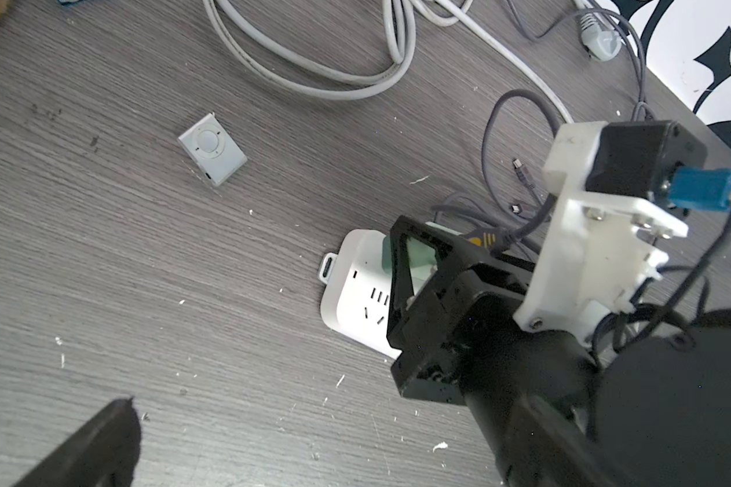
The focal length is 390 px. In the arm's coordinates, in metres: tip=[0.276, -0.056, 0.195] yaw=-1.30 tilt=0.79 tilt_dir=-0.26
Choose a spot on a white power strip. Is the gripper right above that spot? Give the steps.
White power strip: at (355, 278)
Where the gripper would land: (194, 338)
Gap right in the picture ≈ 0.103 m
Gap up in the picture ≈ 0.036 m
Picture right, in the arm's axes = (cos(yaw), sin(yaw)) = (cos(-1.30), sin(-1.30)) = (0.267, -0.964)
Picture up, in the arm's axes = (-sin(yaw), cos(yaw)) = (0.964, 0.267)
Move = gap right · picture right + gap up · picture up = 0.103 · (0.267, -0.964) + 0.036 · (0.964, 0.267) = (0.062, -0.090) m
Goal = tip + move = (0.276, -0.056) + (0.062, -0.090) = (0.338, -0.146) m
Distance to move = √(0.062² + (-0.090)²) = 0.109 m
Lined up (within 0.02 m)? 0.109 ≥ 0.02, so no
